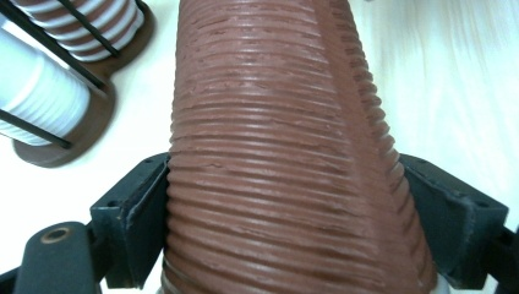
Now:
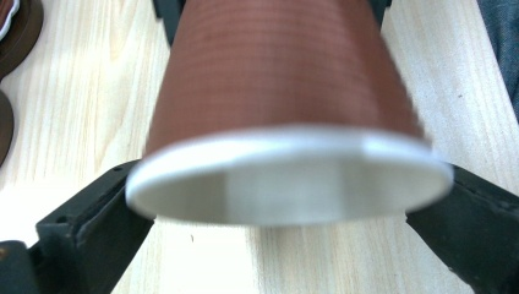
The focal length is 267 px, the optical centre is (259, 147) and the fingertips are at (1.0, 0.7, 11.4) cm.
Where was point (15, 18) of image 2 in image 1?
[137, 32]
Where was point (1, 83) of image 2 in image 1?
[113, 77]
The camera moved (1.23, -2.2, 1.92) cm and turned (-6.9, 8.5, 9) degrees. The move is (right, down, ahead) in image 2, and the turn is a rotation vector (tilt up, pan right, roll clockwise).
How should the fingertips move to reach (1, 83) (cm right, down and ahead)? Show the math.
In image 1: (113, 77)
Lens distortion: small
Without the rotation = (113, 77) rotated by (6.9, -8.5, -9) degrees = (36, 63)
Disparity in x = 36 - 1 = 35 px
Pixels from centre = 36 - 259 = -223 px
Depth = (focal length * move right - pixels from centre * move ahead) / disparity = (267 * 1.23 - (-223) * 1.92) / 35 = (328.41 - (-428.16)) / 35 = 756.57 / 35 = 21.6 cm
Right of the camera: about -21.1 cm
Down from the camera: about -5.2 cm
Offset = (right, down, depth) - fingertips = (-21.1, -5.2, 21.6) - (1.0, 0.7, 11.4) = (-22.1, -5.9, 10.2) cm
Would the fingertips close on that exact spot? no
